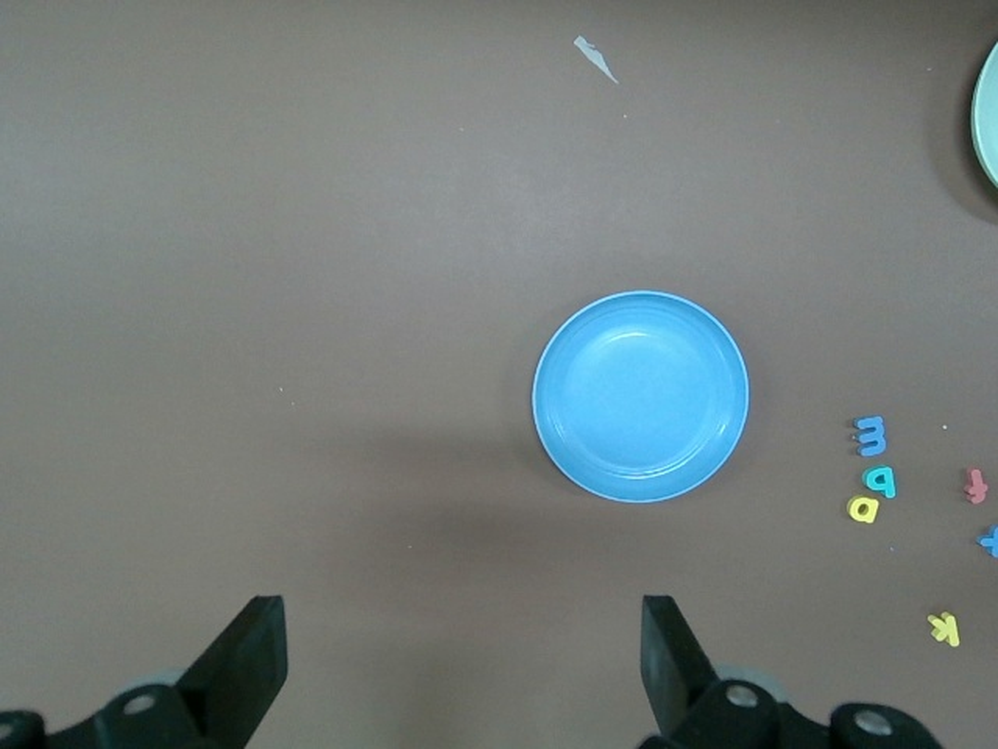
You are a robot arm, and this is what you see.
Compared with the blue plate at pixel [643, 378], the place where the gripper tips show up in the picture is lower.
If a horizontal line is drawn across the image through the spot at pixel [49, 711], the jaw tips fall above it.
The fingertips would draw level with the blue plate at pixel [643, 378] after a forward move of 0.41 meters.
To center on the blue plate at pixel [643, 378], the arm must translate right.
